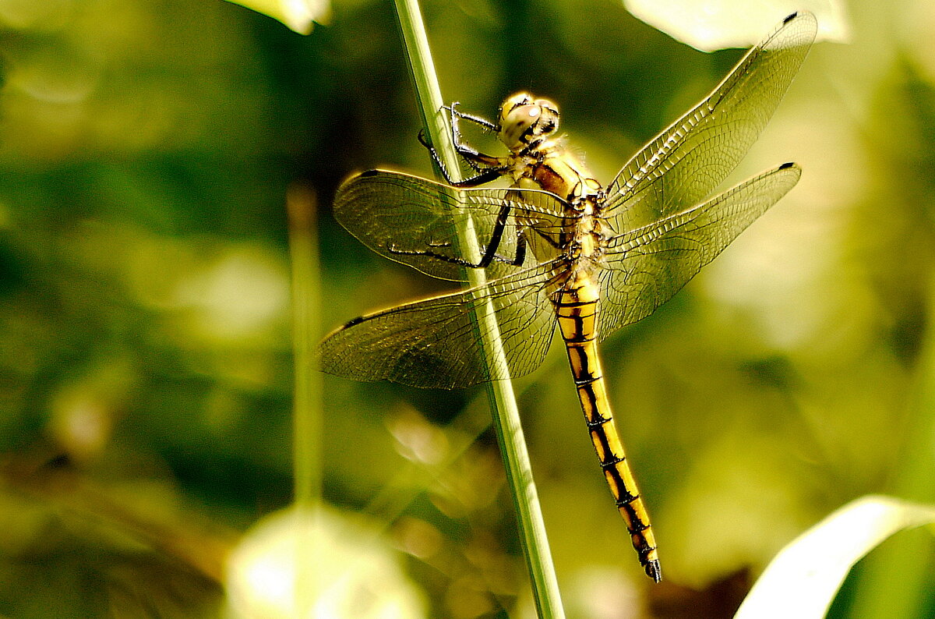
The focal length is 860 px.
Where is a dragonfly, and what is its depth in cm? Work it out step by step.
Pixel: (562, 246)
Edge pixels: (347, 376), (814, 36)
Apparent size = √((814 - 347)² + (376 - 36)²) = 578 px
Real size ≈ 5.4 cm
Distance from the camera = focal length · real size / apparent size = 860 · 5.4 / 578 = 8.0 cm
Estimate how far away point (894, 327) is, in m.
0.112
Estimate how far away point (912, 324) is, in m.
0.112
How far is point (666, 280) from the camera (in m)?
0.084
